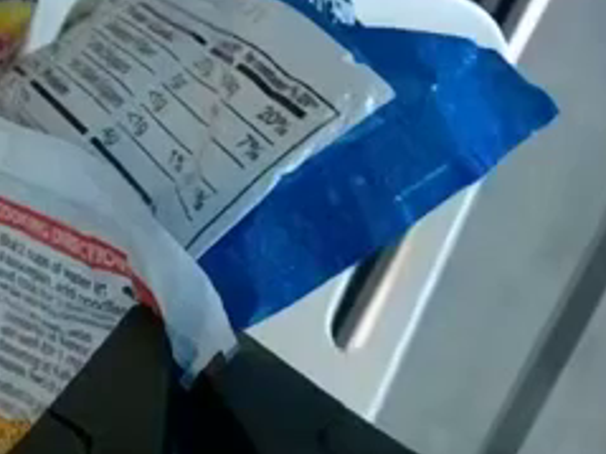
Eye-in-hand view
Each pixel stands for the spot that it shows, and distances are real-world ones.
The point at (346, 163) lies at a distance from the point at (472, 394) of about 1.55 m.
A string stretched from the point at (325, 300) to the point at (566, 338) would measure 1.51 m.
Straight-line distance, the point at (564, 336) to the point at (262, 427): 1.69 m.
